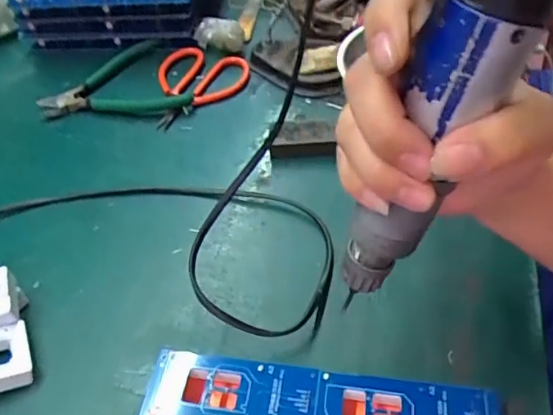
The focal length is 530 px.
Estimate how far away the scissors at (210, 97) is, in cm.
50.7
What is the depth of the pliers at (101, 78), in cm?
52.1
